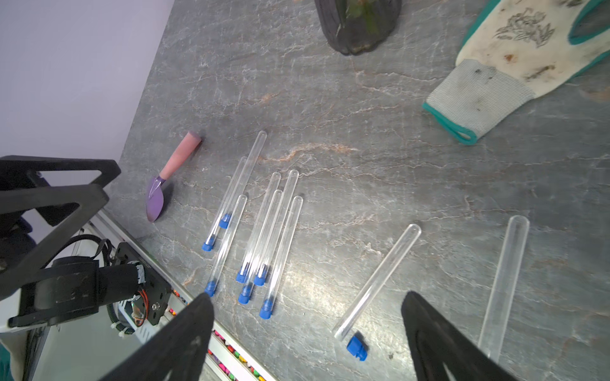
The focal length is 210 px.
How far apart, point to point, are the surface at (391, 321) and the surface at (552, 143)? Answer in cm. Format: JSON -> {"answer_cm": 22.5}
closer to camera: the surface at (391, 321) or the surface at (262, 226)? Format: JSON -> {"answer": "surface at (391, 321)"}
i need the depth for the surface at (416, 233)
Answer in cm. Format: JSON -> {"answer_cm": 23.6}
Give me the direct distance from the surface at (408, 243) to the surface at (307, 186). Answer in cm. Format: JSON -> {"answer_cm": 14.2}
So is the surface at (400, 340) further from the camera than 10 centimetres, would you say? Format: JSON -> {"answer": true}
